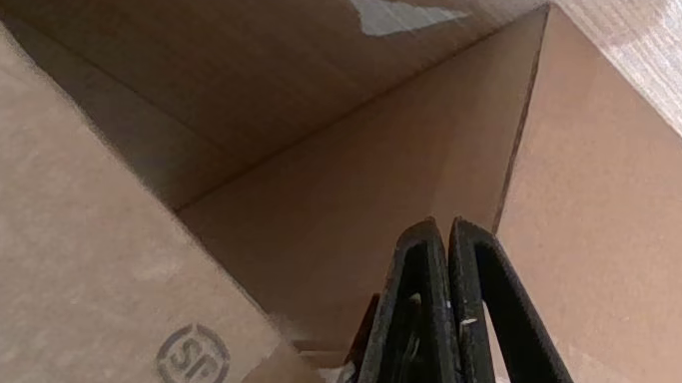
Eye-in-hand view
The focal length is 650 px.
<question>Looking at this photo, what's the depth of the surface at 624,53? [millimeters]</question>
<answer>About 184 millimeters from the camera.</answer>
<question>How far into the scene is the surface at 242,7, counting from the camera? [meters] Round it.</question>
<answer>I'd say 0.22 meters.</answer>
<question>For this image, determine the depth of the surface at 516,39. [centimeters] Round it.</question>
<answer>Around 18 centimeters.</answer>
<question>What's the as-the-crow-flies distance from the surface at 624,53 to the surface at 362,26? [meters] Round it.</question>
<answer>Estimated: 0.08 meters.</answer>
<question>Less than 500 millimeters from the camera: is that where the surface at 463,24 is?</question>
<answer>yes</answer>
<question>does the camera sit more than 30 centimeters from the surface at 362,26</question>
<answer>no</answer>
